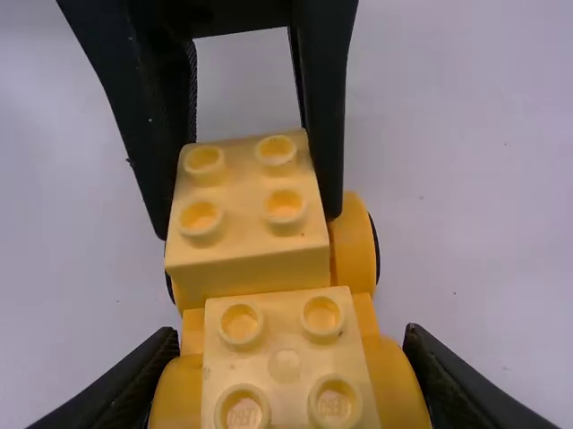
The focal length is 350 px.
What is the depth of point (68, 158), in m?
0.162
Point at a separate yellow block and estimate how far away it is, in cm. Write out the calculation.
Pixel: (247, 232)
Opposite edges: (168, 230), (321, 204)
Apparent size = √((321 − 168)² + (230 − 204)²) = 155 px
Physical size ≈ 3.4 cm
Depth = focal length × physical size / apparent size = 350 × 3.4 / 155 = 7.7 cm
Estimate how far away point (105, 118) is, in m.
0.180
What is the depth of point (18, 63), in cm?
21.6
